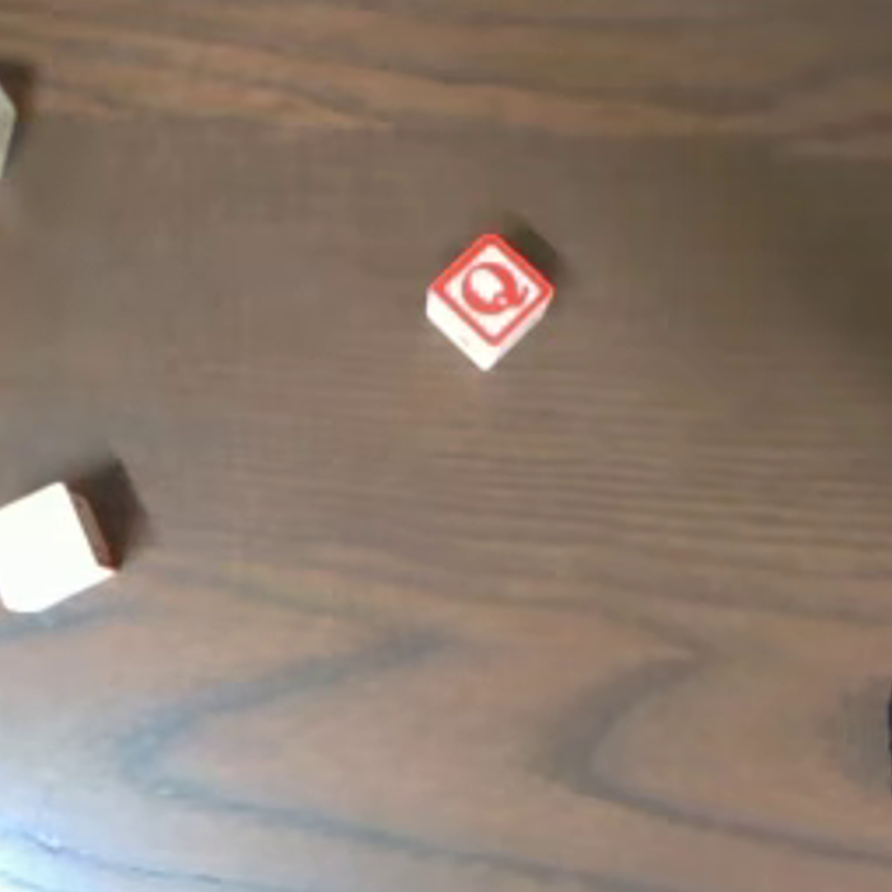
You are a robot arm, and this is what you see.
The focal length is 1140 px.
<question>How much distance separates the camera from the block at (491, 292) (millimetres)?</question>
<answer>373 mm.</answer>
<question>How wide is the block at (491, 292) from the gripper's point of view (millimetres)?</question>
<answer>36 mm.</answer>
